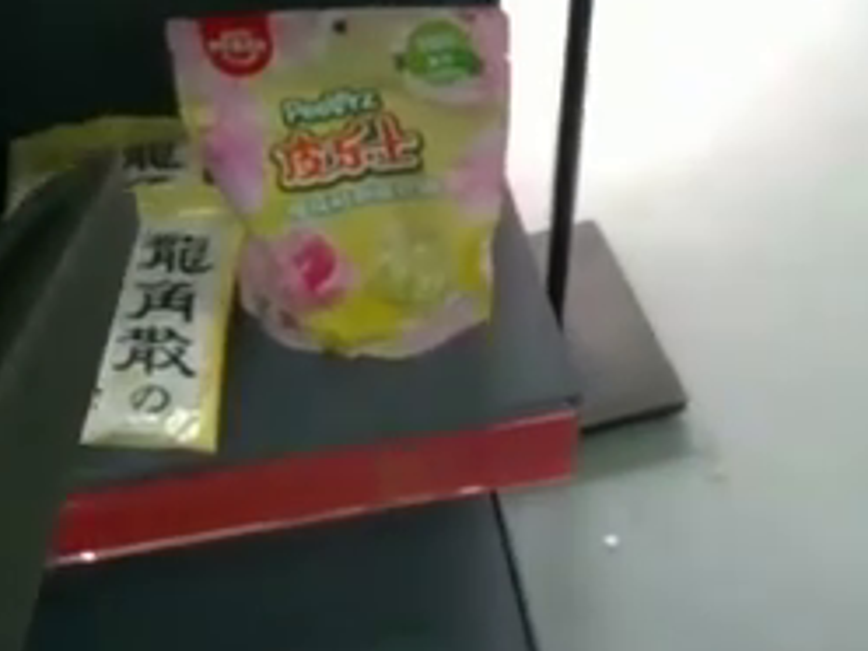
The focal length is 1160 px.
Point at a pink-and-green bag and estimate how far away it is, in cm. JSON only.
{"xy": [341, 162], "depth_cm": 61.1}
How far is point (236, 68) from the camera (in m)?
0.587
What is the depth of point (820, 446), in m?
1.274
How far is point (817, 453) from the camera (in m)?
1.266
